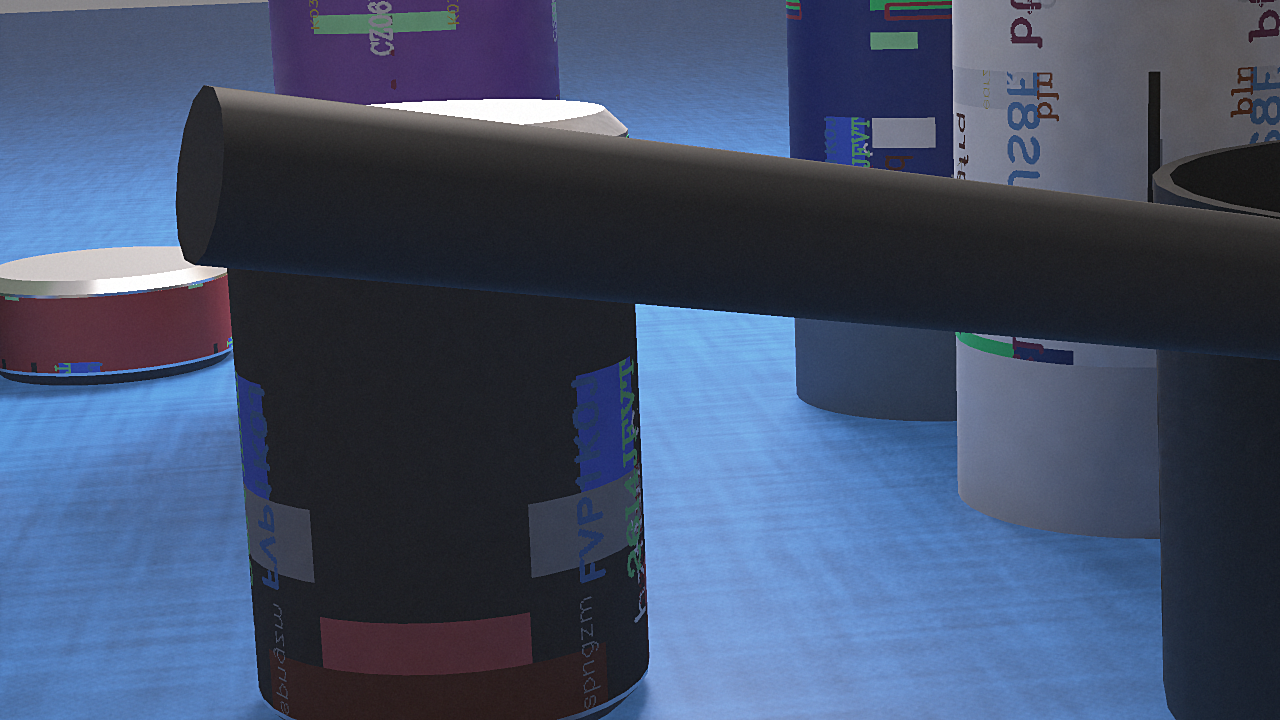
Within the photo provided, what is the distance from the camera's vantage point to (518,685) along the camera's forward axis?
0.386 metres

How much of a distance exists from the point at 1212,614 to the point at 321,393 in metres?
0.155

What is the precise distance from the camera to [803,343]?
0.658m

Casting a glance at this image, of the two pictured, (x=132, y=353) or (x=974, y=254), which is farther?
(x=132, y=353)

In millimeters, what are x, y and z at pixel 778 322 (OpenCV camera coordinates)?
(50, -13, 793)

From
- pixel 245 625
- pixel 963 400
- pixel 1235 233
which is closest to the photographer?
pixel 1235 233

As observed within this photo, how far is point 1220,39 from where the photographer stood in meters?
0.484

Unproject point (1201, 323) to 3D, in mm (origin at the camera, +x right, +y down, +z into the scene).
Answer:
(82, -5, 324)

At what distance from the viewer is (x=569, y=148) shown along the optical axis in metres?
0.280

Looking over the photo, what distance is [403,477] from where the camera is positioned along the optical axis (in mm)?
376

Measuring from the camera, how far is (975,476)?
21.01 inches

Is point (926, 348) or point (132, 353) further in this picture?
point (132, 353)

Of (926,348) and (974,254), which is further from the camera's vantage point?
(926,348)

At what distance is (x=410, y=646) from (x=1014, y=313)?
129 millimetres

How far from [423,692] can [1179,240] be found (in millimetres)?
152

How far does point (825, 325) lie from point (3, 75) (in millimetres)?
2047

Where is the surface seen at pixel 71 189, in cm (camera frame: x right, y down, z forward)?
(-33.9, -10.2, 131.5)

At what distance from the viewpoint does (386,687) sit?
0.384 metres

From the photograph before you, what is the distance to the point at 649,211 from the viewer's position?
282 mm

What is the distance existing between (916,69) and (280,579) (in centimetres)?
28.6

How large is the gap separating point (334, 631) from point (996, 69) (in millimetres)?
213

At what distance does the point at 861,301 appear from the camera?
300 millimetres

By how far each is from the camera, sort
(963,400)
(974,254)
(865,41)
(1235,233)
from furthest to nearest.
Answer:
(865,41), (963,400), (1235,233), (974,254)
